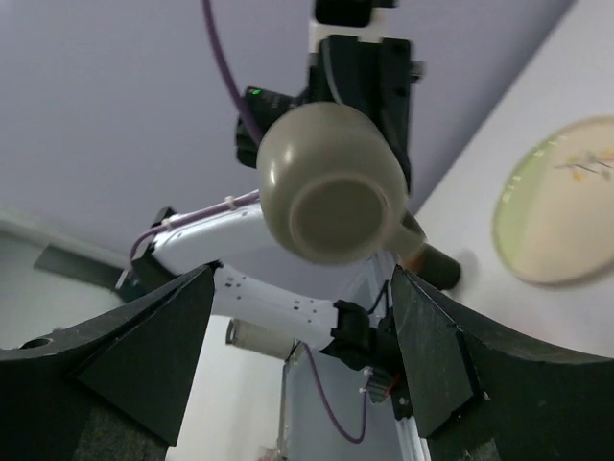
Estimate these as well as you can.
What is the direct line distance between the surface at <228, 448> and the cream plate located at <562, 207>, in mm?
It comes to 2540 millimeters.
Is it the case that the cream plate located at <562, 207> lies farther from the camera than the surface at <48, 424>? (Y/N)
Y
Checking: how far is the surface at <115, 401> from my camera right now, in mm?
It's roughly 79 millimeters from the lens.
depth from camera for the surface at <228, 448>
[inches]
Looks like 93.7 inches.
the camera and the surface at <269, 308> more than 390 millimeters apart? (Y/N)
Y
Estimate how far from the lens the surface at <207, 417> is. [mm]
Close to 2419 millimeters.
